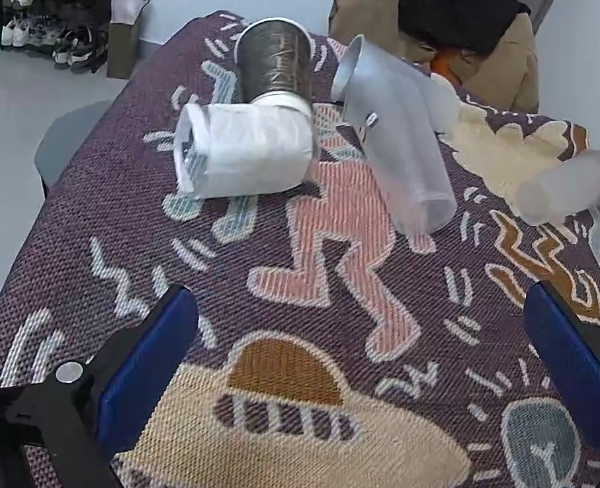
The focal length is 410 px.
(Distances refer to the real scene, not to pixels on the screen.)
Calculate the distance from the spot at pixel column 368, row 464 to the spot at pixel column 94, row 181.
Answer:
25.7 cm.
What's the z-distance of the spot at pixel column 106, row 89 from the camera?
Answer:
155.0 cm.
What's the depth of the spot at pixel column 483, row 487 in this frame?
Answer:
21.3 cm.
From this vantage point, how far off is the spot at pixel column 535, row 220?
Answer:
41.6 cm.
How far would I have to move to get from the spot at pixel column 106, row 89 to the spot at pixel column 483, row 487 in a straight line?
Answer:
183.7 cm.
Could you estimate how far the spot at pixel column 94, row 181 is from the camera?
Answer:
26.6 cm.
